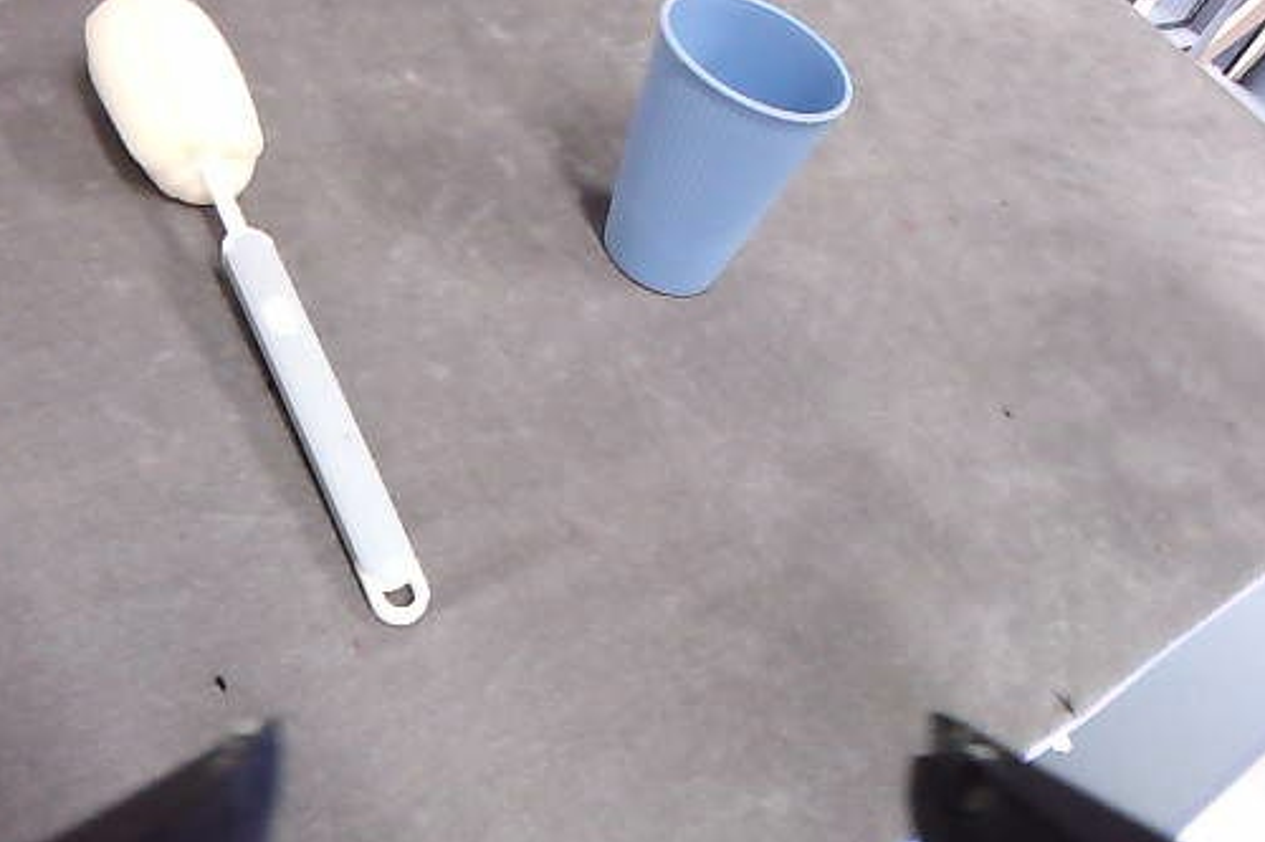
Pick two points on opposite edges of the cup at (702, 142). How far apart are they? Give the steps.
True size ≈ 7.2 cm
Edges: (630, 123), (796, 168)
Size in the image = sqrt((796 - 630)^2 + (168 - 123)^2) = 172 px
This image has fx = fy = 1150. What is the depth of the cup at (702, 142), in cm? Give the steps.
Distance from the camera = focal length * true size / size in the image = 1150 * 7.2 / 172 = 48.1 cm
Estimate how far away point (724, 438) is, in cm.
48.6
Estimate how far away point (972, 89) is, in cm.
76.6
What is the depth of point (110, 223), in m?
0.44
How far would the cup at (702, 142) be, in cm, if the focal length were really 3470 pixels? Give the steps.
Distance from the camera = focal length * true size / size in the image = 3470 * 7.2 / 172 = 145.3 cm
